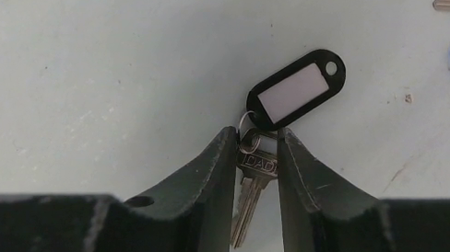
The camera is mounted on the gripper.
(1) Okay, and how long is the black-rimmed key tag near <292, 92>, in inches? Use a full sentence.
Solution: At its longest, the black-rimmed key tag near <292, 92> measures roughly 1.9 inches.
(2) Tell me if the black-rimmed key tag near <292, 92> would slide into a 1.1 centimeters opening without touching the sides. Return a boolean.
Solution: False
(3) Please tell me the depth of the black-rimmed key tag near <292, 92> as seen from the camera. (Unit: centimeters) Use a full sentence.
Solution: The z-distance from the camera to the black-rimmed key tag near <292, 92> is 15.6 centimeters.
